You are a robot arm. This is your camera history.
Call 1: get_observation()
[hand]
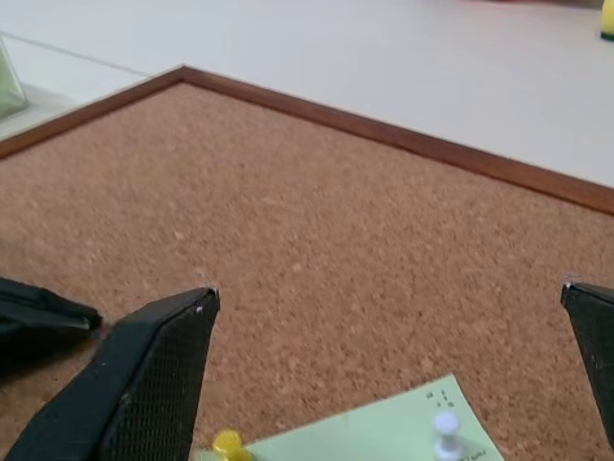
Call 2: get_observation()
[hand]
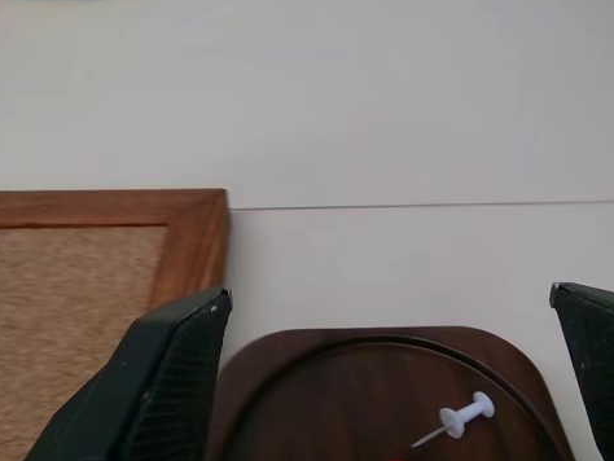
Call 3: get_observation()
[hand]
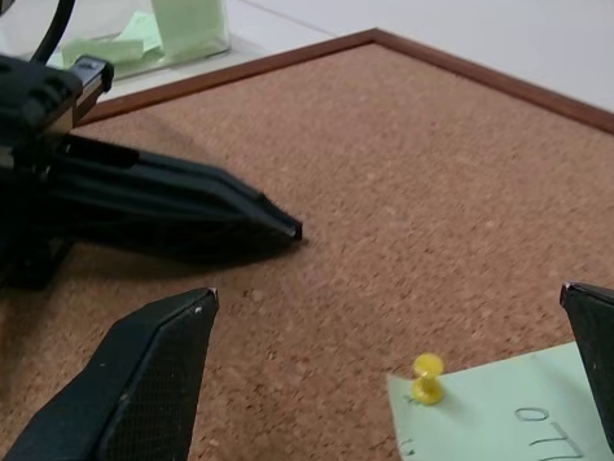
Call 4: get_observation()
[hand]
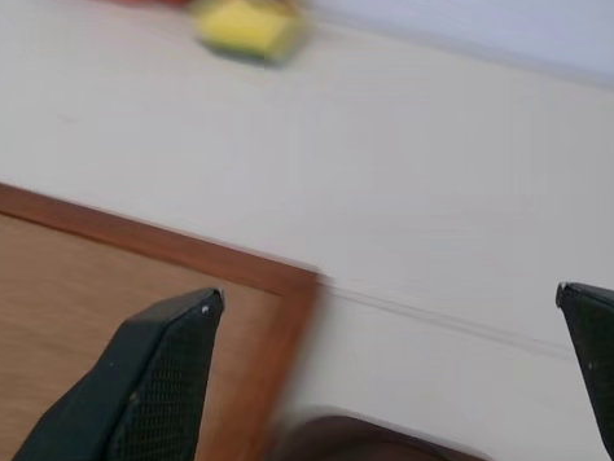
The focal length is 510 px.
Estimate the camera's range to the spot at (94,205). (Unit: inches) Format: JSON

{"answer_in": 10.7}

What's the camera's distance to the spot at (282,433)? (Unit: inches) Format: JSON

{"answer_in": 6.8}

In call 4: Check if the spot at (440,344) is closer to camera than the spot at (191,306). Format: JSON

{"answer": false}

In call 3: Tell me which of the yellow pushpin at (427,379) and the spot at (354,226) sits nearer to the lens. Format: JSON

{"answer": "yellow pushpin at (427,379)"}

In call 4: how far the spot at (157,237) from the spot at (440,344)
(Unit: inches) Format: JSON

{"answer_in": 5.5}

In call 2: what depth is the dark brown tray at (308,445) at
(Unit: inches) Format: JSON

{"answer_in": 5.0}

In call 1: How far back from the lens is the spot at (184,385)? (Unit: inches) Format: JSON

{"answer_in": 3.3}

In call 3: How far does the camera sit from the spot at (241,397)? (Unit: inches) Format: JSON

{"answer_in": 5.1}

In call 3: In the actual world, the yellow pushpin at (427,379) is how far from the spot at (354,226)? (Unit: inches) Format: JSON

{"answer_in": 3.0}

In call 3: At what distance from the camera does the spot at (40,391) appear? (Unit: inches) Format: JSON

{"answer_in": 5.3}

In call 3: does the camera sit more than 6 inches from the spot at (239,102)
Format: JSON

{"answer": true}

